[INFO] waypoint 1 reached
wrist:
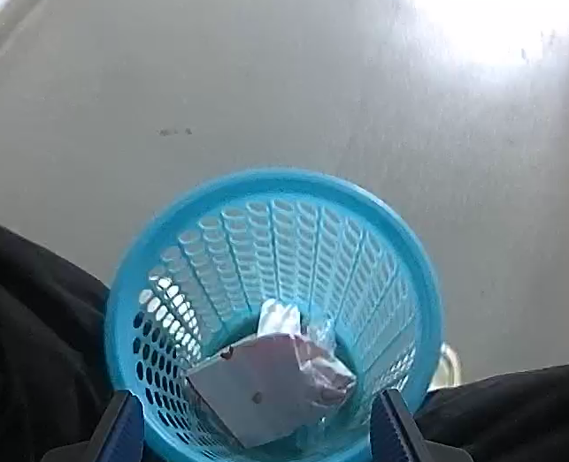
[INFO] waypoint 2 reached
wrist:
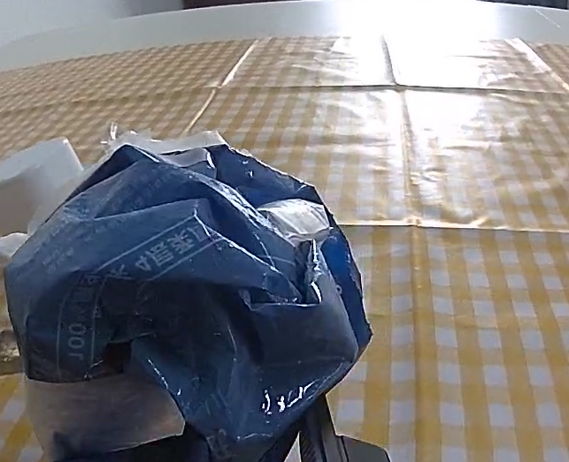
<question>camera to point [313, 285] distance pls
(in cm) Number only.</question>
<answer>10.7</answer>
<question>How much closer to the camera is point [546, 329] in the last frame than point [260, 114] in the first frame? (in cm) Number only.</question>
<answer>59.1</answer>
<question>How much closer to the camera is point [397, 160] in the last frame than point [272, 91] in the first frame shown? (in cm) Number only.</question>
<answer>45.1</answer>
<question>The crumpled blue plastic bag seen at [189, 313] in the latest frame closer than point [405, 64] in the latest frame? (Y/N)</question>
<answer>Y.</answer>
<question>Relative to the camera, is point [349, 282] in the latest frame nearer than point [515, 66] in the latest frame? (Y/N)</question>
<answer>Y.</answer>
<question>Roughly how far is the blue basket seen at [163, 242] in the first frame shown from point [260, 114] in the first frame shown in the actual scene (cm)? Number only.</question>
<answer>40.8</answer>
